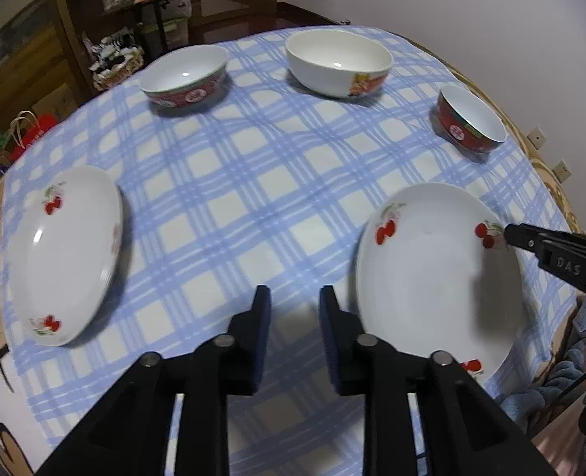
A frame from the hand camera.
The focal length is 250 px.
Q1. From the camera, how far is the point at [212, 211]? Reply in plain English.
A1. It's 20.5 cm away.

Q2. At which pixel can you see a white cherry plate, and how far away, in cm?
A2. [432, 273], 19.7 cm

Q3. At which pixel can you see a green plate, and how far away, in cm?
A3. There isn't a green plate in this view.

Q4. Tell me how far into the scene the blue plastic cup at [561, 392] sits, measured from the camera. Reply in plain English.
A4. I can't spot any blue plastic cup.

